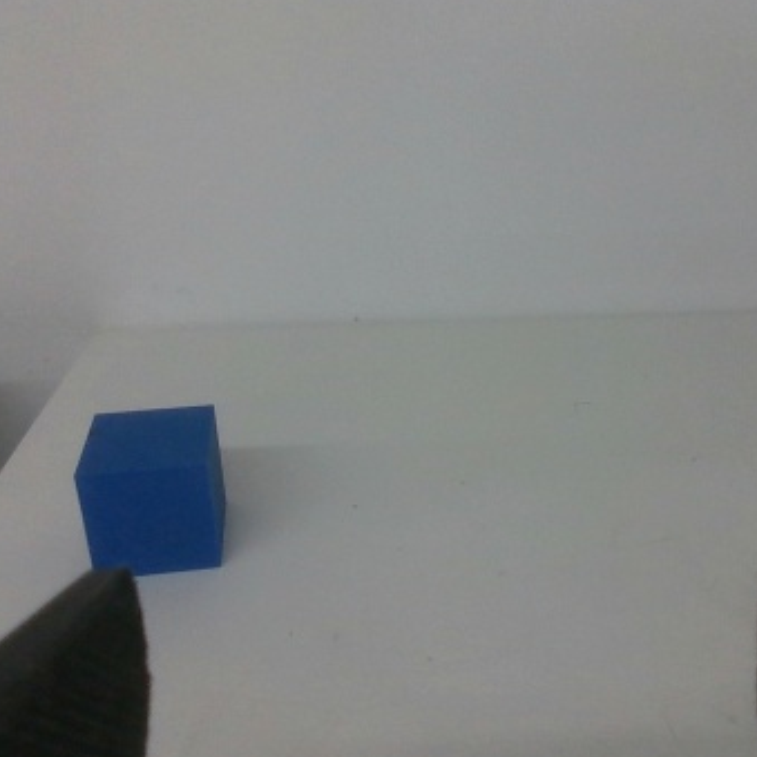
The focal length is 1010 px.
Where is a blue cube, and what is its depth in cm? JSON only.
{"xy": [148, 470], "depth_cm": 39.6}
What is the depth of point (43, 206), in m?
0.62
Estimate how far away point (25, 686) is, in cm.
8.8
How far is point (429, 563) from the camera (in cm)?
42.6
